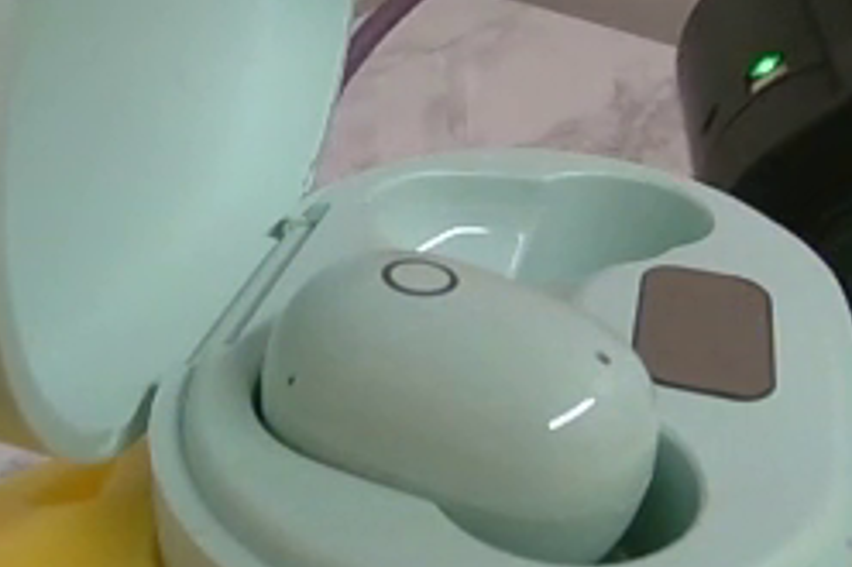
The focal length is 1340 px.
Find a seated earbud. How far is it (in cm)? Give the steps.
Pixel: (427, 376)
Opposite edges: (286, 308), (649, 479)
Apparent size = √((649 − 286)² + (479 − 308)²) = 401 px
Physical size ≈ 2.1 cm
Depth = focal length × physical size / apparent size = 1340 × 2.1 / 401 = 7.0 cm
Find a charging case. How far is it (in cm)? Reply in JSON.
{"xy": [91, 29], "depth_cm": 8.3}
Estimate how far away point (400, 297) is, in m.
0.07
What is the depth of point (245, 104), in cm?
10.3
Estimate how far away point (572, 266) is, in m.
0.10
